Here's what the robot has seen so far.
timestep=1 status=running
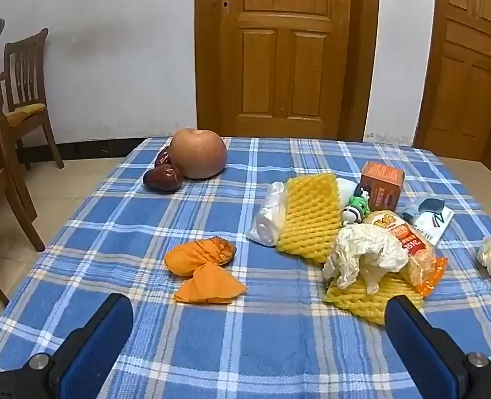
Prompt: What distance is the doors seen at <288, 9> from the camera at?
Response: Looks like 1.50m.

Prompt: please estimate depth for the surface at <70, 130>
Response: Its depth is about 1.72m.

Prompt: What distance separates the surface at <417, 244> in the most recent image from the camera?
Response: About 0.23m from the camera.

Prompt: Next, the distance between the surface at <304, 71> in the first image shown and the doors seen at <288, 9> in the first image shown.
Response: It comes to 0.41m.

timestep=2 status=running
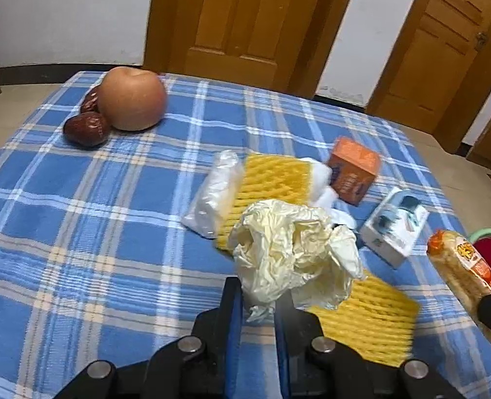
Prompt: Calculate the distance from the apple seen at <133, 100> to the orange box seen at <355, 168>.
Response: Straight line: 0.22m.

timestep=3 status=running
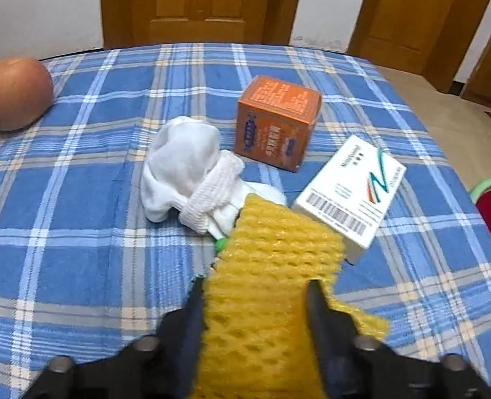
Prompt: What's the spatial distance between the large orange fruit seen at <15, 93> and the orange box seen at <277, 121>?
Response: Roughly 0.21m in a straight line.

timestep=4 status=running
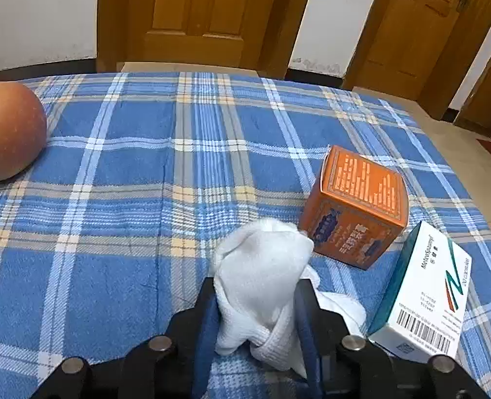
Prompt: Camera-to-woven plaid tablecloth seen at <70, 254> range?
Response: 0.14m, roughly.

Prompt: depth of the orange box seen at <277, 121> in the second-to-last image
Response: That's 0.18m.

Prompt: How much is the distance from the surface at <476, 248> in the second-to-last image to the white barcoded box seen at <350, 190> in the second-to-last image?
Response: Approximately 0.12m.

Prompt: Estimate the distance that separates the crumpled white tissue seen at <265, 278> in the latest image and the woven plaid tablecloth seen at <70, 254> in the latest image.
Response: Somewhere around 0.10m.

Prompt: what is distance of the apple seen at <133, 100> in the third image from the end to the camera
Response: Around 0.27m.

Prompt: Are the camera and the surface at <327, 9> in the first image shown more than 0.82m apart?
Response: yep

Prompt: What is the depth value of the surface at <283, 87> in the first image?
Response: The surface at <283, 87> in the first image sits about 1.77m away.

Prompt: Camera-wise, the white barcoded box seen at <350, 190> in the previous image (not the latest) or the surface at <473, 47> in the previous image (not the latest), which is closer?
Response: Pretty sure it's the white barcoded box seen at <350, 190> in the previous image (not the latest).

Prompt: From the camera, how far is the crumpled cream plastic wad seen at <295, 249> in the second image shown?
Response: I'd estimate 0.11m.

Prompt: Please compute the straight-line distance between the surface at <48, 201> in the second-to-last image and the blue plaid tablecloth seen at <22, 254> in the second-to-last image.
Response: Roughly 0.04m in a straight line.

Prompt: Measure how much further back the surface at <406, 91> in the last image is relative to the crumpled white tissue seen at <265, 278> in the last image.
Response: Just about 1.83m.

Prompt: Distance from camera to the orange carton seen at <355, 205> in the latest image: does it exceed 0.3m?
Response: nope

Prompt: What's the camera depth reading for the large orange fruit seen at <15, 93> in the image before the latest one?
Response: It's about 0.18m away.

